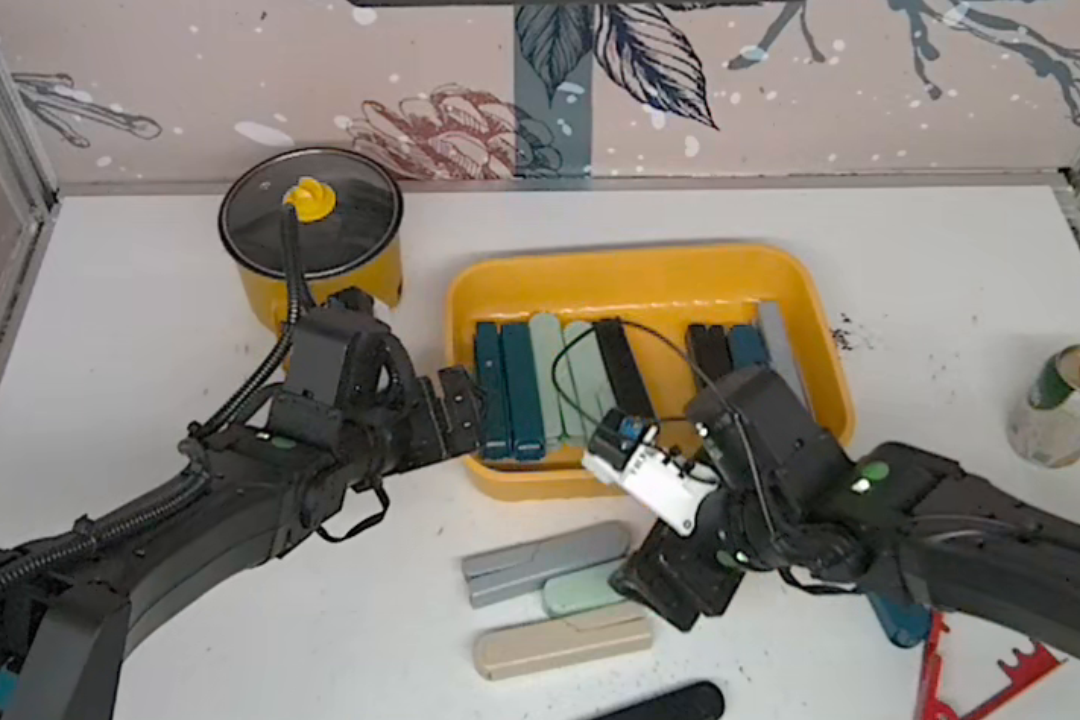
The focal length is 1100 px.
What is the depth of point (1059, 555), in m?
0.538
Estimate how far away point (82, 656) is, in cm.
45.7
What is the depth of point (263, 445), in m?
0.685
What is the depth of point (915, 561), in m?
0.581
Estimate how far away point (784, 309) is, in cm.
107.9
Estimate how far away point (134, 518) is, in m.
0.558
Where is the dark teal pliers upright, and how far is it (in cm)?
(494, 339), 106.9 cm
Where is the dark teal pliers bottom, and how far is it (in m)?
(520, 347), 1.064 m
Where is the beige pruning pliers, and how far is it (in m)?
(508, 649), 0.888 m
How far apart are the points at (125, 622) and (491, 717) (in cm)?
46.3
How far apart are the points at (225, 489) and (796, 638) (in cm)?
51.7
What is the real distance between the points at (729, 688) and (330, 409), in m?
0.406
